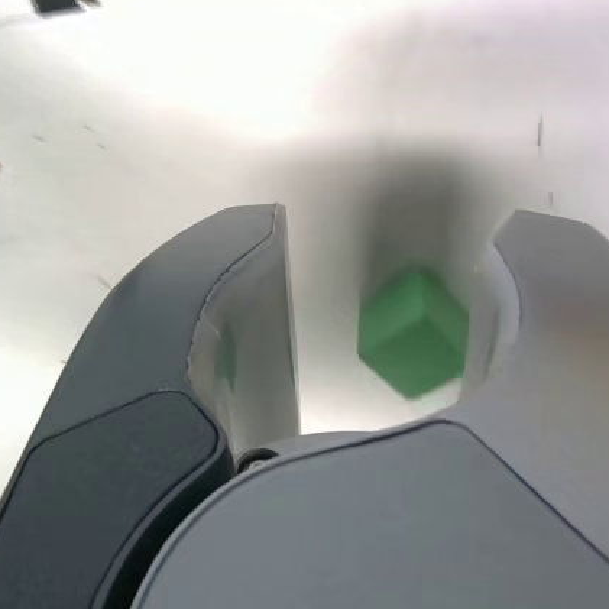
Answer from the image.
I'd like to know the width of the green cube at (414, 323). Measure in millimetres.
53
